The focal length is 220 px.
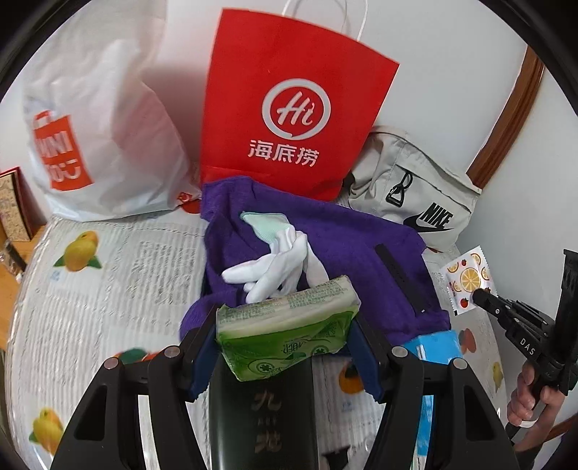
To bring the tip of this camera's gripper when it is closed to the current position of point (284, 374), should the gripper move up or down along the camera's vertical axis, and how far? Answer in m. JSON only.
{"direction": "down", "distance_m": 0.056}

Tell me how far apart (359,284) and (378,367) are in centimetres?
24.0

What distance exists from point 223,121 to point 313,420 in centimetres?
32.1

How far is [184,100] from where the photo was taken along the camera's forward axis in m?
0.272

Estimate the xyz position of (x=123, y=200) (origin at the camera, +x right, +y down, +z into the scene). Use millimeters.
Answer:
(-197, -62, 212)

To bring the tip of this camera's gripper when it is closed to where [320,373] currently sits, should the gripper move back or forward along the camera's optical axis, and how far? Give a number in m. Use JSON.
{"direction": "forward", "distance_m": 0.081}

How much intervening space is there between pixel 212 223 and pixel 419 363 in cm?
21.9

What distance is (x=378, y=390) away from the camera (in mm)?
60

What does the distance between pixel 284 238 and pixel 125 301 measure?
195mm

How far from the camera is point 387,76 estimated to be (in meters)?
0.197

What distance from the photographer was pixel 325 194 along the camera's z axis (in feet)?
1.161

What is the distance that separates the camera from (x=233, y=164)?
0.288m

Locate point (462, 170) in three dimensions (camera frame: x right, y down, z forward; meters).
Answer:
(0.544, -0.247, 0.487)

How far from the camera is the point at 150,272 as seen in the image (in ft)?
0.733

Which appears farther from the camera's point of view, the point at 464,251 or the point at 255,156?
the point at 464,251

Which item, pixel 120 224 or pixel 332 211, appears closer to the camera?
pixel 120 224

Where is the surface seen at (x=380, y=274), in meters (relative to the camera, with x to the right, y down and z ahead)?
(0.147, 0.035, 0.320)

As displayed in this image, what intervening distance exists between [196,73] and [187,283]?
1.028 feet

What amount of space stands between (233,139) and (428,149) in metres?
0.323

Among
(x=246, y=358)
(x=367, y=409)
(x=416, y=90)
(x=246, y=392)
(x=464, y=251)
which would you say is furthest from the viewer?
(x=464, y=251)

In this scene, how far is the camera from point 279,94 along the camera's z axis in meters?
0.213

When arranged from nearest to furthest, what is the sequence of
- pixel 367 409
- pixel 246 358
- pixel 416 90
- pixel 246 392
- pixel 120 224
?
pixel 246 358, pixel 246 392, pixel 367 409, pixel 120 224, pixel 416 90

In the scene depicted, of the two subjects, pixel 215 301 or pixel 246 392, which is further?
pixel 215 301

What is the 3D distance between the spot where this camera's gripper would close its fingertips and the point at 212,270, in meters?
0.108

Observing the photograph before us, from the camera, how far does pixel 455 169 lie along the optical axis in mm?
354

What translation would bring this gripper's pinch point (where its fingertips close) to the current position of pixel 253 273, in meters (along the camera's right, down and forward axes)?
(-0.031, -0.013, 0.086)

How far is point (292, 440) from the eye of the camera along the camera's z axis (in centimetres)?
11.5
